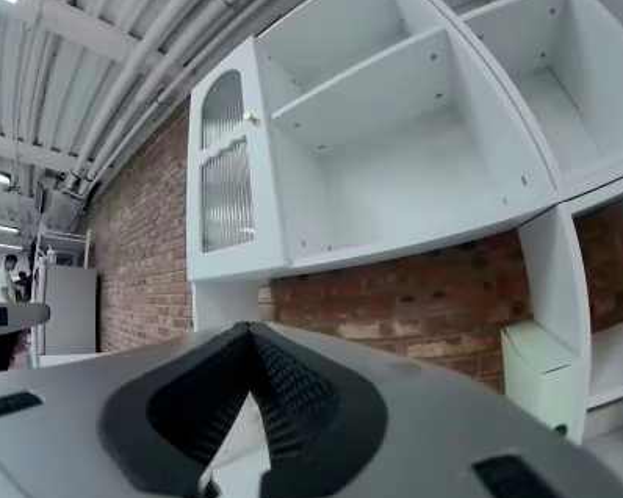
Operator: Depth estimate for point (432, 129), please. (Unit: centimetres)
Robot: roughly 54.2 centimetres
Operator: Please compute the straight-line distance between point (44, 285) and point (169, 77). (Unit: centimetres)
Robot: roughly 215.8 centimetres
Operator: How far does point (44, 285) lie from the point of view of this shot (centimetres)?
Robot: roughly 129.8 centimetres
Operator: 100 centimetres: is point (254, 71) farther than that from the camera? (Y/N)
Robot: N
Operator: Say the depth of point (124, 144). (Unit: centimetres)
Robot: roughly 144.6 centimetres
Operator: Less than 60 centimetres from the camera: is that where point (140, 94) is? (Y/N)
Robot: N
